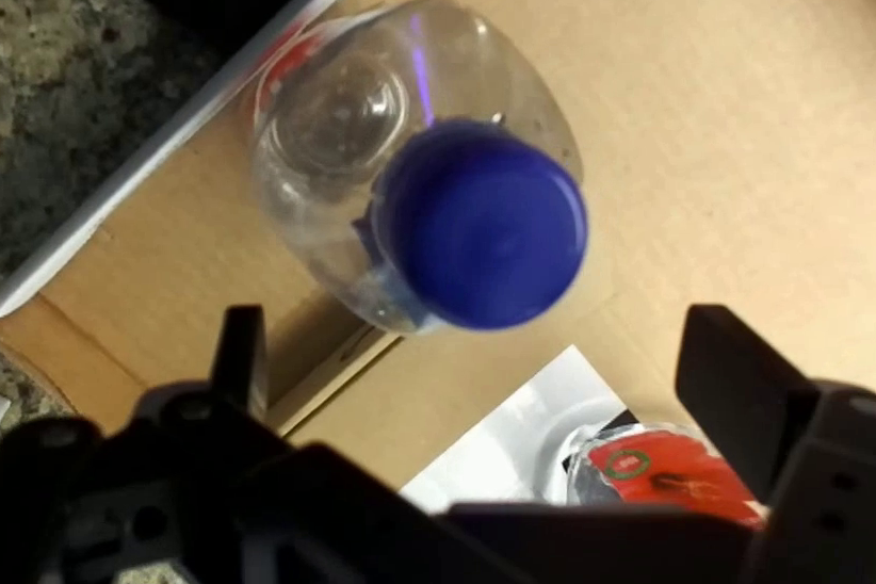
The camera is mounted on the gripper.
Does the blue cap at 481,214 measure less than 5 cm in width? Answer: yes
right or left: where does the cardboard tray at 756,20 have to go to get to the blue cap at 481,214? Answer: left
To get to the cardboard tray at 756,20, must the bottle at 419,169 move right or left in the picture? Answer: right
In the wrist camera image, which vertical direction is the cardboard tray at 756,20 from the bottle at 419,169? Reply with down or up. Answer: up
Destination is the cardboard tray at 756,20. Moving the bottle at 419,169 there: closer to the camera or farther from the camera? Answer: farther
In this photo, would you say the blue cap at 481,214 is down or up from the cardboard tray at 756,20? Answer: down
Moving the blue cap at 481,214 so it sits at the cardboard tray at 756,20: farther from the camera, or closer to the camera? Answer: farther
